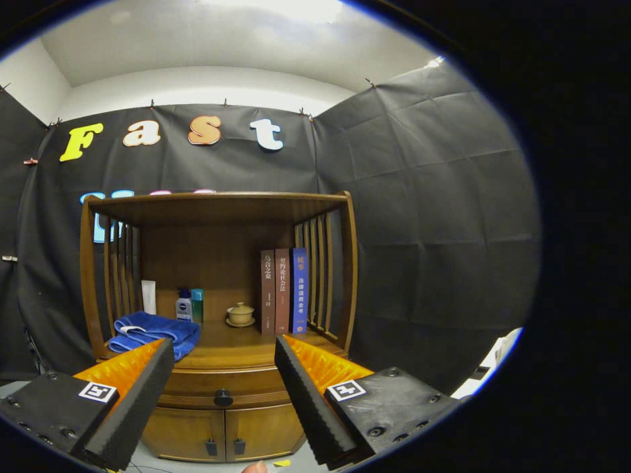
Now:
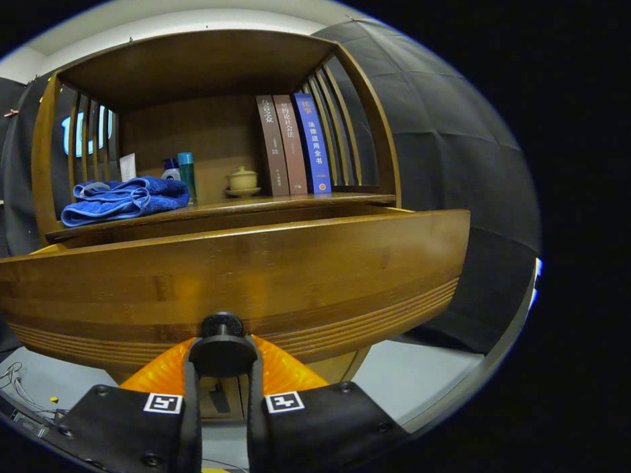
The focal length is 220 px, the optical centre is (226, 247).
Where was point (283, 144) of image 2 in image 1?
[276, 296]
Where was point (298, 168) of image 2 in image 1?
[284, 314]
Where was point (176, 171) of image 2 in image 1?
[188, 301]
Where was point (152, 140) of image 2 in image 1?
[168, 260]
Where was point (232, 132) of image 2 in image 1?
[236, 264]
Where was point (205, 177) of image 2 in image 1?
[211, 303]
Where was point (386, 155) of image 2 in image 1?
[345, 328]
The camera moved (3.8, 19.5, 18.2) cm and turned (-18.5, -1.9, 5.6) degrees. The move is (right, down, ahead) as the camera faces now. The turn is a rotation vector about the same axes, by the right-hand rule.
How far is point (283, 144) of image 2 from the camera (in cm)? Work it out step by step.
Same point in image 1: (276, 296)
Lens distortion: too large to triangulate
Depth ≈ 40.0 cm
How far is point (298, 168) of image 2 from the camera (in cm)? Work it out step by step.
Same point in image 1: (284, 314)
Lens distortion: too large to triangulate
Depth ≈ 41.4 cm
